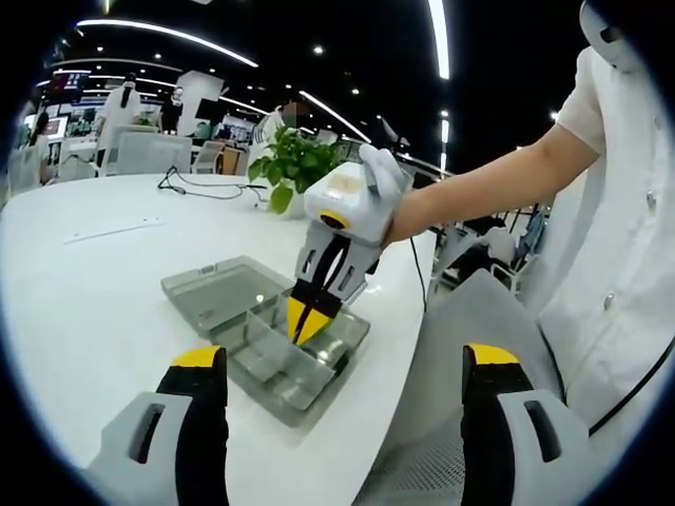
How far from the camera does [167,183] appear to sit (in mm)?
645

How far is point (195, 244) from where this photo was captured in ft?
1.243

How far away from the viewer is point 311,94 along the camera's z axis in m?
4.187

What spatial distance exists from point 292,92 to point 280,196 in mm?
5182

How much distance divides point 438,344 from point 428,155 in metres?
5.701

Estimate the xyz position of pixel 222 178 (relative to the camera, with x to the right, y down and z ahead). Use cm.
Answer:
(-63.2, -38.6, 100.0)

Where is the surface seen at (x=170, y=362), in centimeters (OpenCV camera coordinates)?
(-17.8, 11.4, 15.6)

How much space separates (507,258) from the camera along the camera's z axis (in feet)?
7.038

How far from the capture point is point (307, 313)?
0.725ft

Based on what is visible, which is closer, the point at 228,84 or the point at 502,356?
the point at 502,356

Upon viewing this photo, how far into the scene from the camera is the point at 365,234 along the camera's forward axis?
7.66 inches

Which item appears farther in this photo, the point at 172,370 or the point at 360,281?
the point at 360,281

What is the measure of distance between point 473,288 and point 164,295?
1.679 feet

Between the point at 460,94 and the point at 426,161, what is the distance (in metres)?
2.512

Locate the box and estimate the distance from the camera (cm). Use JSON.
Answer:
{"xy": [216, 290], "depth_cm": 25.7}

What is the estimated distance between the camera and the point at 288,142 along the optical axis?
2.195ft

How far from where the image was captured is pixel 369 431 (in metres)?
0.172

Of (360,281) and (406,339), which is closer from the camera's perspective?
(360,281)
